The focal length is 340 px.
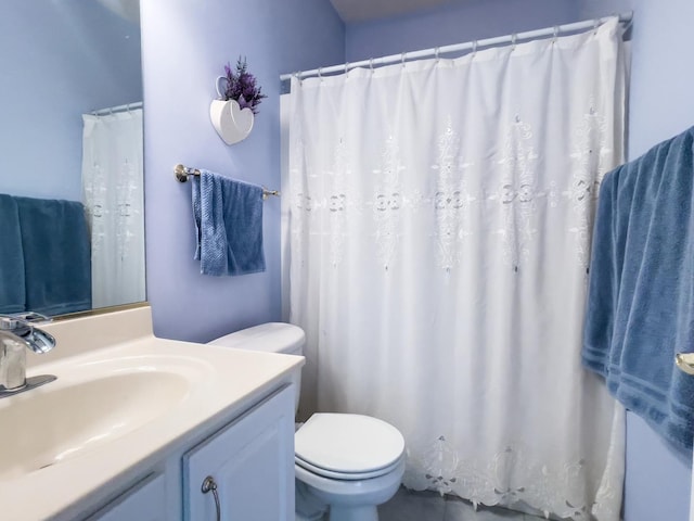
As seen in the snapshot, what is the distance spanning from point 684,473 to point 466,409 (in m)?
0.69

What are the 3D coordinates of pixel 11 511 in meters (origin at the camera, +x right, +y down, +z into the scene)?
(-0.38, 0.28, 0.38)

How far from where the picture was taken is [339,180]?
161 cm

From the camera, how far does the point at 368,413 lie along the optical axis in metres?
1.64

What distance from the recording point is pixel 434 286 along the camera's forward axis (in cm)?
150

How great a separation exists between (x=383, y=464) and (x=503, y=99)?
1.45 metres

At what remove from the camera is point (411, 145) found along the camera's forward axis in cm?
149

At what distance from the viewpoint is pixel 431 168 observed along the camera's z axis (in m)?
1.48

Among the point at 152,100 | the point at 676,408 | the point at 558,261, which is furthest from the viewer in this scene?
the point at 558,261

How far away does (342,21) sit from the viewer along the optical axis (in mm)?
2357

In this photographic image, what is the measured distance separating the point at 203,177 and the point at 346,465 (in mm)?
1107

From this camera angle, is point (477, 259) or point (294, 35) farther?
point (294, 35)

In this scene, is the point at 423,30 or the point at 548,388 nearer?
the point at 548,388

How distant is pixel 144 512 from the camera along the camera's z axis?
1.65ft

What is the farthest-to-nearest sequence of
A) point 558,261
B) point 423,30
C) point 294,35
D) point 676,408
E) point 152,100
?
point 423,30, point 294,35, point 558,261, point 152,100, point 676,408

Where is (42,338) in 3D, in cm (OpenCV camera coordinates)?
(-61, 16, 68)

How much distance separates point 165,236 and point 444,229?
1.09 metres

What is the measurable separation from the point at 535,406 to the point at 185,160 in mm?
1673

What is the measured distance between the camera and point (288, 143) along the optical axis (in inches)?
67.8

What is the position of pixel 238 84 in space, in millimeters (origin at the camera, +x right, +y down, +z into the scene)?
(-434, -701, 1343)

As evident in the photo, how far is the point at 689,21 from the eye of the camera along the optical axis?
0.88 meters

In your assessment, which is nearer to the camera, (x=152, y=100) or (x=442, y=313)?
(x=152, y=100)

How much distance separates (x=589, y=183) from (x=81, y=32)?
171cm
